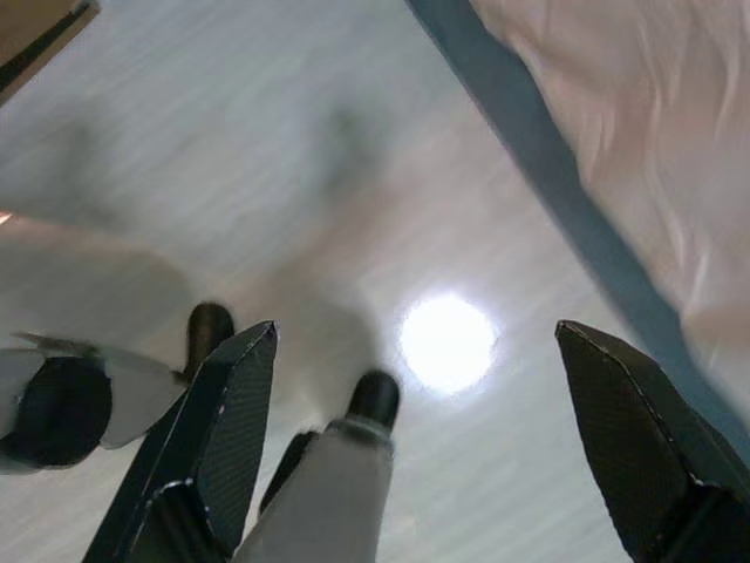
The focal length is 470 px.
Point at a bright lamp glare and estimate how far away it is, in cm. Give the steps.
Location: (448, 340)
Endpoints: (412, 308), (482, 378)
Apparent size = sqrt((482 - 412)^2 + (378 - 308)^2) = 99 px
Real size ≈ 13.8 cm
Depth = focal length * real size / apparent size = 470 * 13.8 / 99 = 65.5 cm
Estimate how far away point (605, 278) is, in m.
0.61
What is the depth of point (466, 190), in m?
0.65
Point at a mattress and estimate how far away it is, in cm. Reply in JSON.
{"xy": [633, 130], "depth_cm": 36.1}
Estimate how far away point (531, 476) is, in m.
0.64
